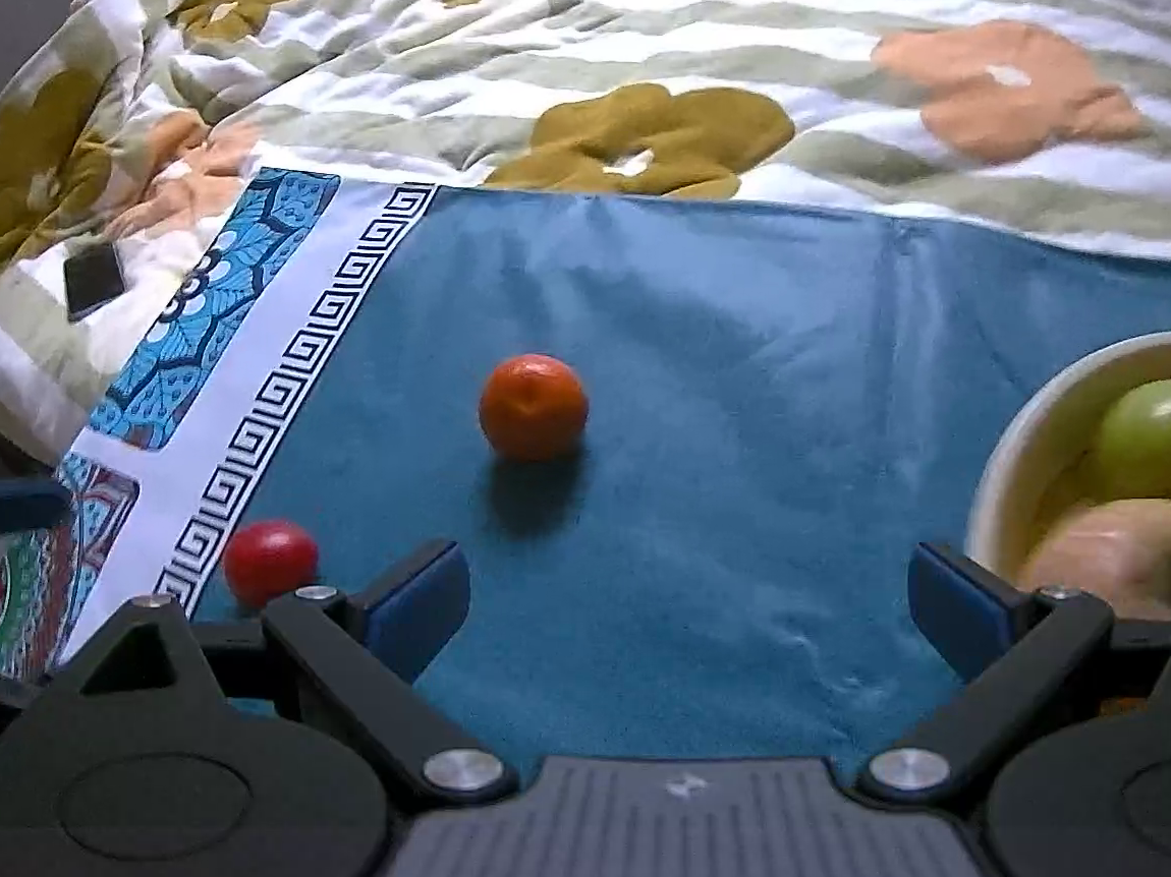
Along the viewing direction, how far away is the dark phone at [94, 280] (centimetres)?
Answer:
around 67.7 centimetres
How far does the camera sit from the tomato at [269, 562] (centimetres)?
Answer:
around 22.0 centimetres
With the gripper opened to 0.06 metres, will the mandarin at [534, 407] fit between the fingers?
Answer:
yes
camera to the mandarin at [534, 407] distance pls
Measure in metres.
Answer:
around 0.242 metres
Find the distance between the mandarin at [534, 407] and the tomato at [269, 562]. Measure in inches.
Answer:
around 4.2 inches
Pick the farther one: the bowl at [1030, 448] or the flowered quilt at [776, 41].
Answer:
the flowered quilt
